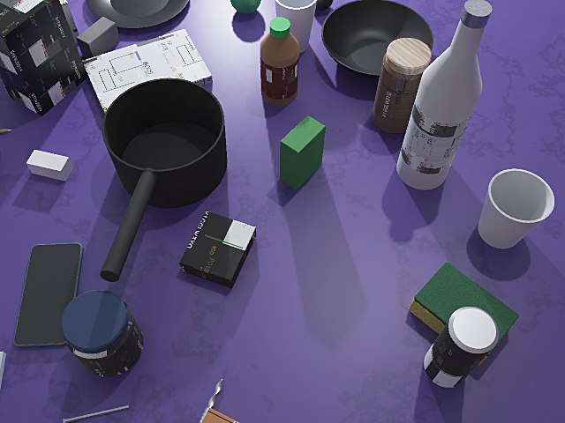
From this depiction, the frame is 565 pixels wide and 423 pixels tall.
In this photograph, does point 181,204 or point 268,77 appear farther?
point 268,77

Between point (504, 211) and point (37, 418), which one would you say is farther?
point (504, 211)

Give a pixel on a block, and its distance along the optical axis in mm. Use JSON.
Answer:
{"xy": [49, 165], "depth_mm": 877}

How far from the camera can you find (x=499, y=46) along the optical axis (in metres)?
1.058

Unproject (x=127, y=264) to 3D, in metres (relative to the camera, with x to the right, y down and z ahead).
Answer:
(-0.213, 0.073, 0.820)

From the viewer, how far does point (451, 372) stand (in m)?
0.684

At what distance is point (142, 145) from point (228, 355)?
364mm

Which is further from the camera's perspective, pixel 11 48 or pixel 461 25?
pixel 11 48

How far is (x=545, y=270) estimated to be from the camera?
32.35 inches

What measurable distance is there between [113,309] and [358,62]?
600mm

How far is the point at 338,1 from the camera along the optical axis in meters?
1.118

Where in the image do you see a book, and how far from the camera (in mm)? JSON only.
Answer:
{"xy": [146, 65], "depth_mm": 1003}

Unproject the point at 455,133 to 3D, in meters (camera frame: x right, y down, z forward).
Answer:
(0.226, -0.103, 0.785)

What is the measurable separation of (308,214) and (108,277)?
30.7 centimetres

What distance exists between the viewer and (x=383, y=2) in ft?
3.448

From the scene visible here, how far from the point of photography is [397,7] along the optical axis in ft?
3.436

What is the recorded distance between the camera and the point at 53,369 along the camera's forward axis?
29.21 inches

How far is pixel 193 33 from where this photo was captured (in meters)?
1.067

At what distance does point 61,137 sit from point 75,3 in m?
0.323
